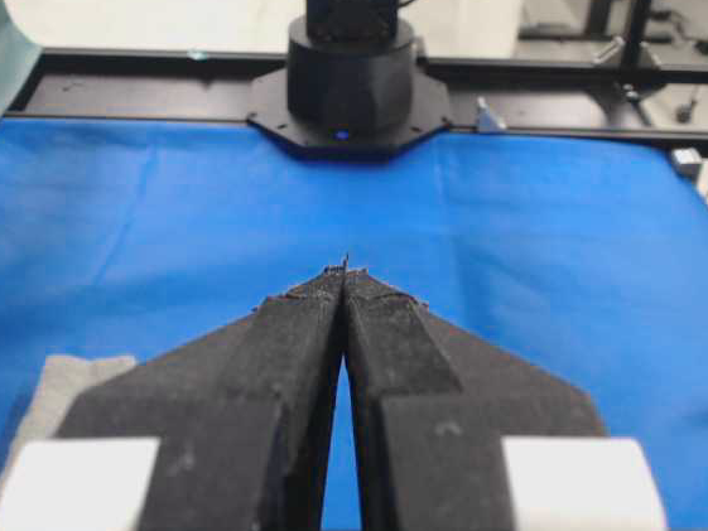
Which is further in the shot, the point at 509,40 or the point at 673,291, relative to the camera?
the point at 509,40

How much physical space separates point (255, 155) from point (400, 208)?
5.93 inches

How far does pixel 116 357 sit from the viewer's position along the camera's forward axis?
127 millimetres

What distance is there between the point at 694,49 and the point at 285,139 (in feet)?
8.479

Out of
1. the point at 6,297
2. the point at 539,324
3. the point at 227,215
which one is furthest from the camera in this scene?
the point at 227,215

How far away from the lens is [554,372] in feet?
0.469

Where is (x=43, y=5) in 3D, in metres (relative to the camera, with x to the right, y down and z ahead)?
(-1.220, -1.022, 3.109)

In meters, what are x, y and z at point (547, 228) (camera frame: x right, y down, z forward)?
(0.155, -0.029, 0.647)

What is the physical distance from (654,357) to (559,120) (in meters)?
0.728

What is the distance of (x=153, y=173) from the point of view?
2.288ft

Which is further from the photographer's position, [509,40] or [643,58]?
[509,40]

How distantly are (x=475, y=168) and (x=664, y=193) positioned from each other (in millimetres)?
163

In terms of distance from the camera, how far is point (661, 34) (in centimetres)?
298.8

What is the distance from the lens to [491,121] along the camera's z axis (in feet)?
2.515

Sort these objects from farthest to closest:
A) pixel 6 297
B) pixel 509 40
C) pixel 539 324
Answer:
pixel 509 40 → pixel 6 297 → pixel 539 324

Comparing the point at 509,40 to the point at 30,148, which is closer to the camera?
the point at 30,148

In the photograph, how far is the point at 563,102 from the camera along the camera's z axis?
0.836 metres

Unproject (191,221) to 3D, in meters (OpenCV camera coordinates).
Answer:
(-0.131, -0.035, 0.642)

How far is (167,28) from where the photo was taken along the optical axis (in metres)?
2.938

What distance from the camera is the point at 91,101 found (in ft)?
2.654

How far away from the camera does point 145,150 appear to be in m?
0.726

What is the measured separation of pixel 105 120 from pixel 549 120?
0.432 metres

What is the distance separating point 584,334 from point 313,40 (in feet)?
2.104
